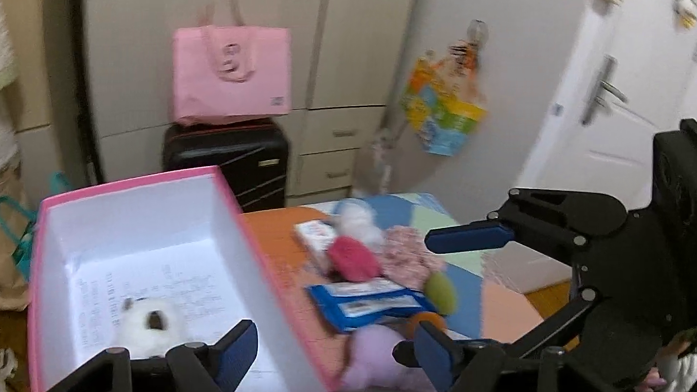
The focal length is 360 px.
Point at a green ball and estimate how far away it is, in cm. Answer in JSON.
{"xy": [442, 292], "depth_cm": 41.6}
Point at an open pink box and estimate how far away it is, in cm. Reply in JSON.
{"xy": [250, 244], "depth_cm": 31.8}
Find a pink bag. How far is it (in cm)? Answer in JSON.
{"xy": [230, 72], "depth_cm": 86.2}
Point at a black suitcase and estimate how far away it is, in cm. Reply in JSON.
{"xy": [226, 156], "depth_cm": 91.3}
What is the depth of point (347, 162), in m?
1.469
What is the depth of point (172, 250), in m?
0.426
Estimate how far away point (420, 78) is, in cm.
102.3
